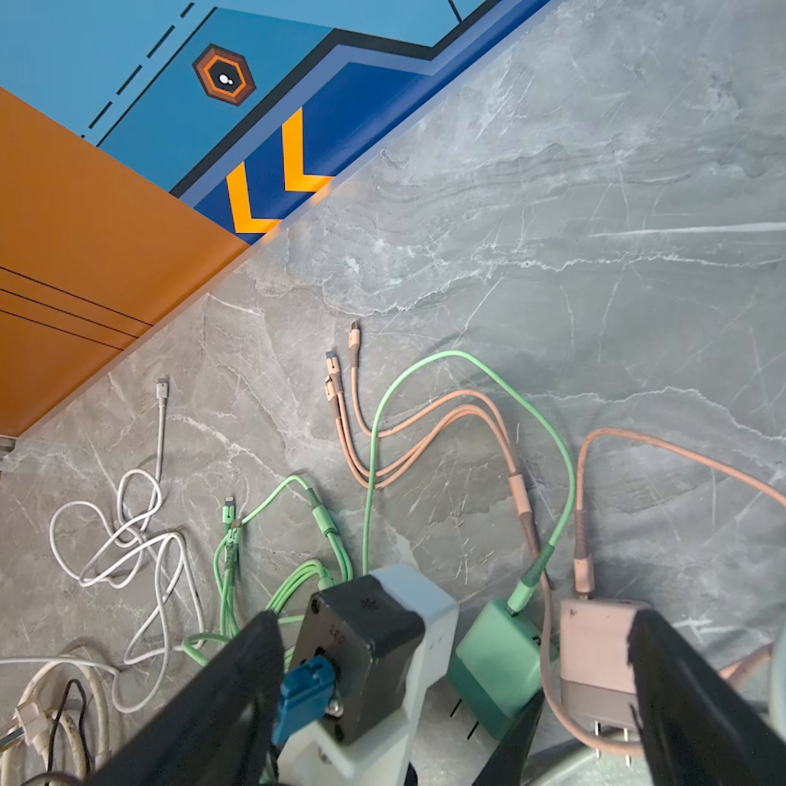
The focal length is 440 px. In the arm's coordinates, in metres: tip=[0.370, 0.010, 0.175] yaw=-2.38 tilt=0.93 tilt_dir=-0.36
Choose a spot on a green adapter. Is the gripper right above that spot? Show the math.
Green adapter: at (493, 669)
Going straight down, the gripper lands at: (610, 581)
Offset right in the image ≈ -0.057 m
Offset up in the image ≈ -0.038 m
Image right, in the arm's axes = (cos(yaw), sin(yaw)) = (cos(-2.38), sin(-2.38)) = (-0.724, -0.690)
Image up, in the arm's axes = (-sin(yaw), cos(yaw)) = (0.690, -0.724)
Move = offset right * image right + offset up * image up = -0.057 * (-0.724, -0.690) + (-0.038) * (0.690, -0.724) = (0.015, 0.067) m
Target = tip + move = (0.370, 0.010) + (0.015, 0.067) = (0.385, 0.077) m
Length of the move = sqrt(0.015^2 + 0.067^2) = 0.069 m
Lined up (within 0.02 m)? 0.069 >= 0.02, so no
